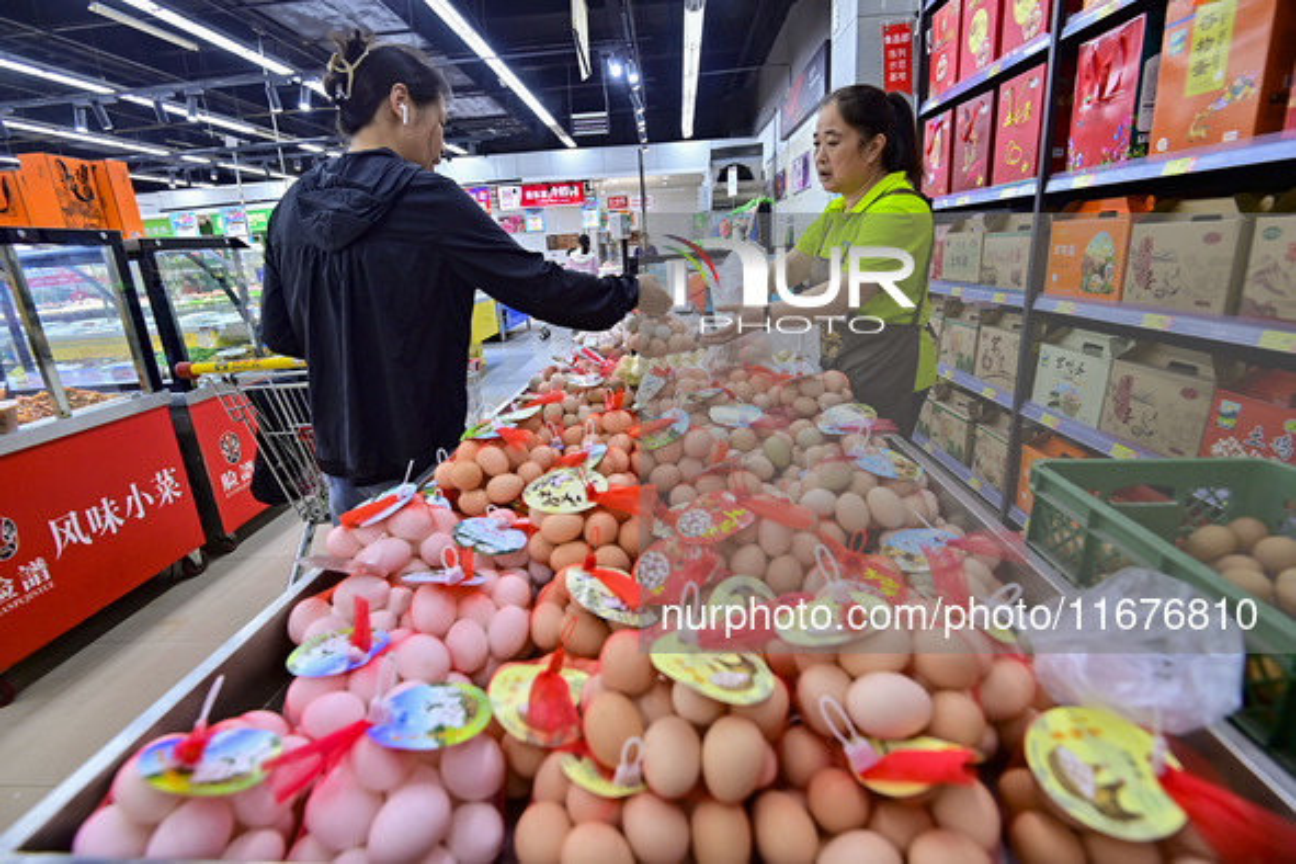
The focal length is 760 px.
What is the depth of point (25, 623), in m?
1.910
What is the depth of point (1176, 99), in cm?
152.2
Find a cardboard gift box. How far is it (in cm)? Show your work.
Position in the image: (1115, 95)
Endpoints: (1090, 167), (1139, 16)
Apparent span = √((1139 − 1090)² + (167 − 16)²) = 159 px
Physical span ≈ 36.2 cm
Distance = focal length × physical span ÷ apparent span = 760 × 36.2 ÷ 159 = 173.0 cm
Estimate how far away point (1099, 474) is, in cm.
100.7
